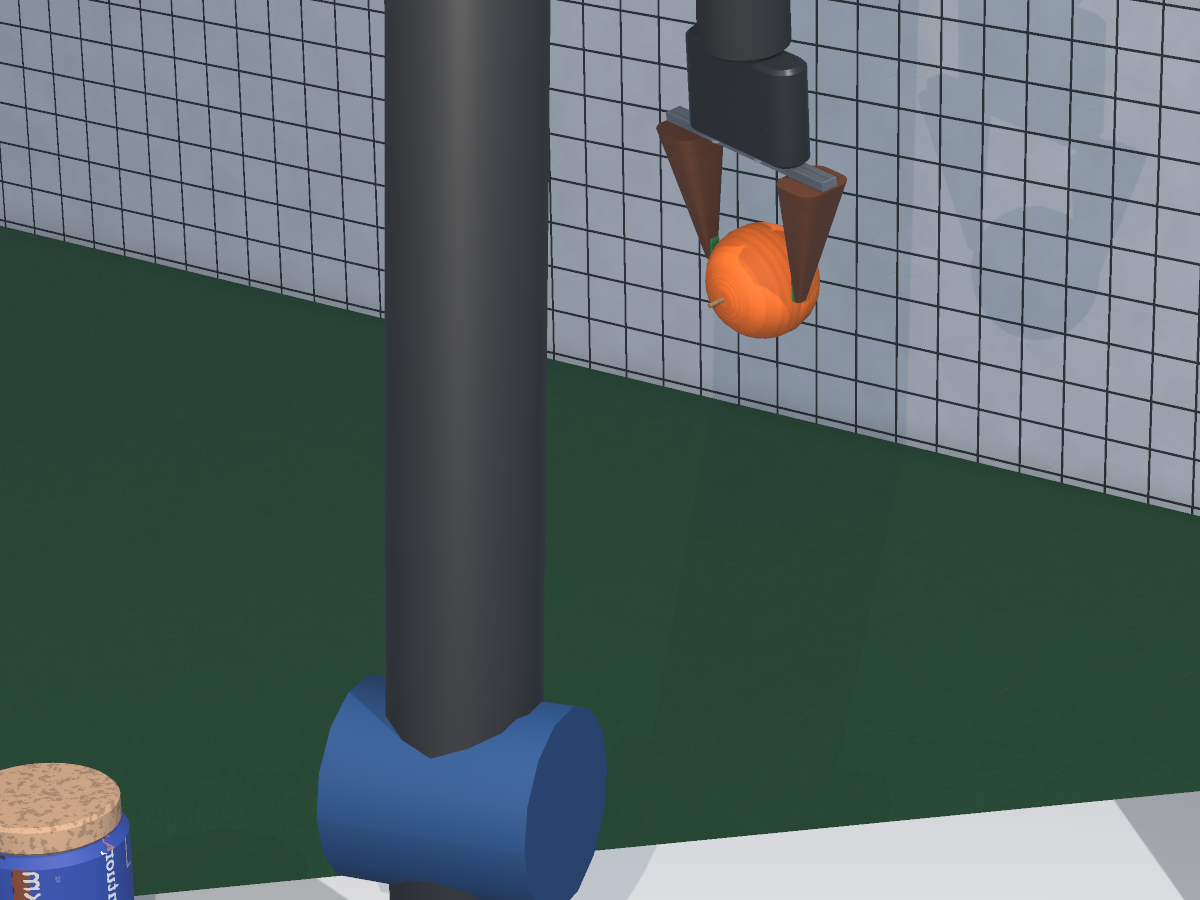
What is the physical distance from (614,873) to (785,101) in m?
0.419

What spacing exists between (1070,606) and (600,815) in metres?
2.311

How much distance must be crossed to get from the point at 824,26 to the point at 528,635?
2.752 meters

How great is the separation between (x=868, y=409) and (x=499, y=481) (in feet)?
9.368

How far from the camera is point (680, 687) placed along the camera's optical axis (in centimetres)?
408.1

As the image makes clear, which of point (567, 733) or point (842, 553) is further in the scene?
point (842, 553)

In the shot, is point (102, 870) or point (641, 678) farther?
point (641, 678)

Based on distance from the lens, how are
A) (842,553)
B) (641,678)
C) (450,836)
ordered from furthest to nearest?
1. (842,553)
2. (641,678)
3. (450,836)

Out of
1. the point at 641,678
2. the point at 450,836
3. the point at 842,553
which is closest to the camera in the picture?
the point at 450,836

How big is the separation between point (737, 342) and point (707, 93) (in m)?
2.604

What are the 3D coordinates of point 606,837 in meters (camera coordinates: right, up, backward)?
(0.006, -0.355, -3.768)

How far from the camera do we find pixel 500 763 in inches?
75.57

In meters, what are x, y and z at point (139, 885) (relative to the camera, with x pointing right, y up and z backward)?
(-0.414, -0.391, -3.694)

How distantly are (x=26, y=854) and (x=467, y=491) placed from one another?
0.977 feet

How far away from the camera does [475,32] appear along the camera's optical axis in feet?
6.012

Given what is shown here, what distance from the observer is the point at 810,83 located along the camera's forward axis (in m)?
4.642

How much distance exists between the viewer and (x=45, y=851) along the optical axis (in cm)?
199.3

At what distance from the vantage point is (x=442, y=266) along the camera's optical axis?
1.864 m

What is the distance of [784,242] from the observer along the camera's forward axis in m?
2.250

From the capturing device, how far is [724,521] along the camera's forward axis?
4.497 meters

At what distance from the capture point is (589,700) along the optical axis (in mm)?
4056

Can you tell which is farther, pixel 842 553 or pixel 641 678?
pixel 842 553

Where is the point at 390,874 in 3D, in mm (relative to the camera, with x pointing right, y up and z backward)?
(-100, -202, -1959)
